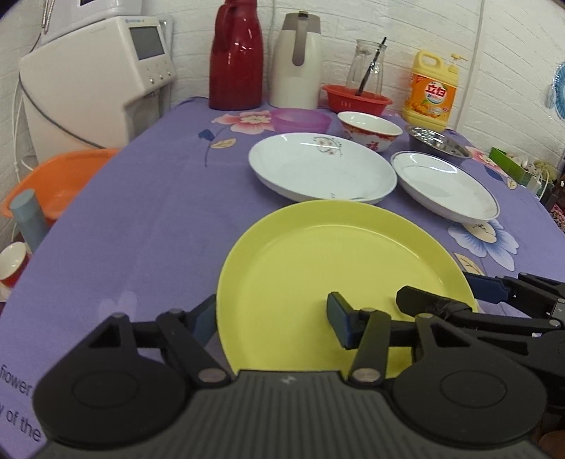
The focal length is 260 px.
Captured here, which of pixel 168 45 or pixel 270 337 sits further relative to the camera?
pixel 168 45

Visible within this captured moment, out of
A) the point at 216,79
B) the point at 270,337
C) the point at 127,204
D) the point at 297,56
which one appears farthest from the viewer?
the point at 216,79

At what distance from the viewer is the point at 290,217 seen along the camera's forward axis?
19.6 centimetres

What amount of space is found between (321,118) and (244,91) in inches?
9.77

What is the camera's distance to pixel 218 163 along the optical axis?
334mm

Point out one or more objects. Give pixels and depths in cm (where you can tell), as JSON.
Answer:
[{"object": "yellow plate", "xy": [335, 254], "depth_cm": 19.4}, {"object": "steel bowl", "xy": [438, 143]}, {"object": "purple tablecloth", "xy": [141, 212], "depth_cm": 24.4}, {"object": "flowered white plate", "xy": [317, 165], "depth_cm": 34.6}, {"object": "blue-rimmed white plate", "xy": [441, 187], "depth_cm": 35.4}, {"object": "red-and-white bowl", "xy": [369, 129]}]

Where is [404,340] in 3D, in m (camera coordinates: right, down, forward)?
(0.044, 0.042, 0.091)

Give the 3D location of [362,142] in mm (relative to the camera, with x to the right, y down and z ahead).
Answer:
(112, -145, 386)

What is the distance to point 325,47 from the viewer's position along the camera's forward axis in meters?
0.61

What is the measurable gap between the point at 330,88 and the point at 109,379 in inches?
28.92

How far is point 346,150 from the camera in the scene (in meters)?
0.36

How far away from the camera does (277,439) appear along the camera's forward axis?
4.0 cm

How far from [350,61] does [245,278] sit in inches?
29.20

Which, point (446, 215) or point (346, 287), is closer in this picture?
point (346, 287)

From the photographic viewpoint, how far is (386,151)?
1.444ft

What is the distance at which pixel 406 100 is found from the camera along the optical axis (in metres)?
0.65

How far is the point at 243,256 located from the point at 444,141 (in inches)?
19.11

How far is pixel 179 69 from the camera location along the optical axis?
62.3cm
